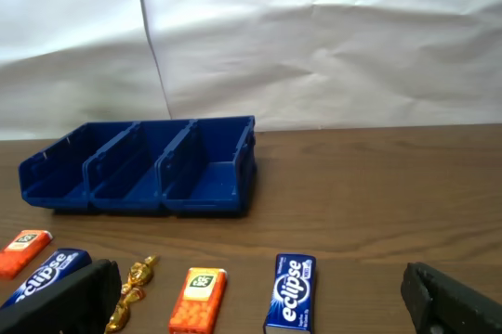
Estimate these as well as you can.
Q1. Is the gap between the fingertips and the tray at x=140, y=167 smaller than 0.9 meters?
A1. yes

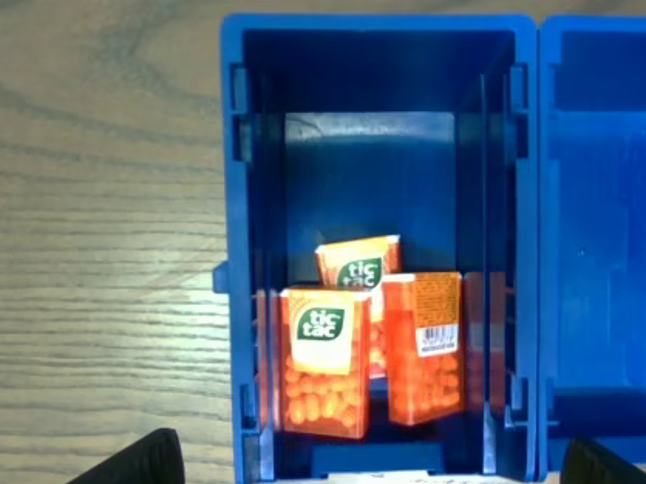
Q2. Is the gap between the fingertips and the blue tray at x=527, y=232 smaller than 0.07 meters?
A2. no

